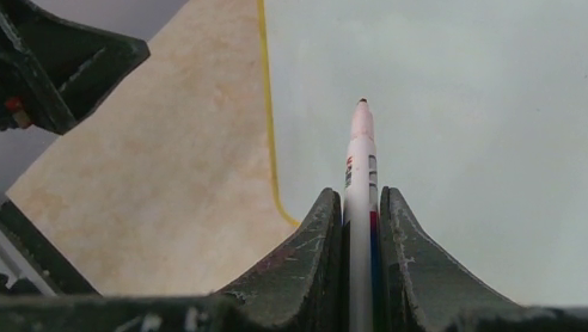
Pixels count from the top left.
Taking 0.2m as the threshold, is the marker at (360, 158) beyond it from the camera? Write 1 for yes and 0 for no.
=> 0
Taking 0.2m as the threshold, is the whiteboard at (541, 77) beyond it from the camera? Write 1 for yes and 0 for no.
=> 1
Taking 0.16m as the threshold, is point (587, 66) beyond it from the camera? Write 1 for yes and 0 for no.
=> 1
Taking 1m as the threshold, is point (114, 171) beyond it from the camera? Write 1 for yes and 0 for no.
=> 0
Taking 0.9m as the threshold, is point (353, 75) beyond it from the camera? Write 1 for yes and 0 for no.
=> 0
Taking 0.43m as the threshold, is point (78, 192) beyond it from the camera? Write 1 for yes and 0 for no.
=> 1
